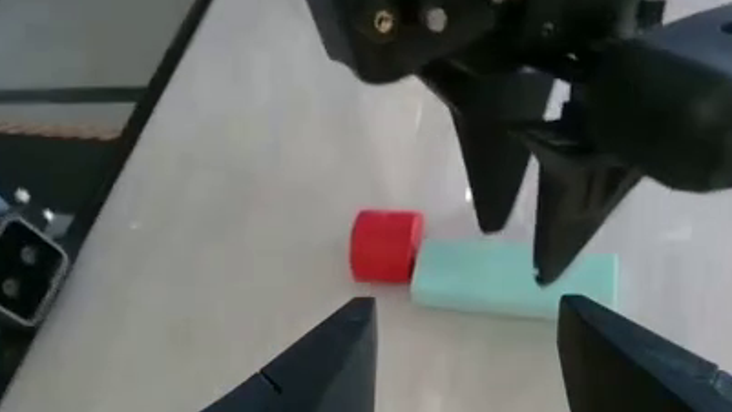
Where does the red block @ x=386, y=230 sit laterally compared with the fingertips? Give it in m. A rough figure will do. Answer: Best guess: 0.03 m to the left.
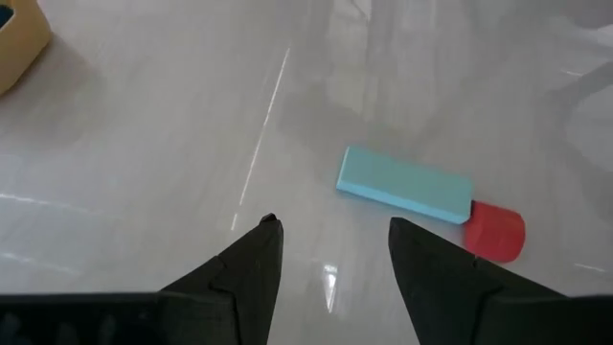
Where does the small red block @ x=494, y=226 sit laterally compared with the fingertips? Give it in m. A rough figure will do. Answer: Best guess: 0.11 m to the right.
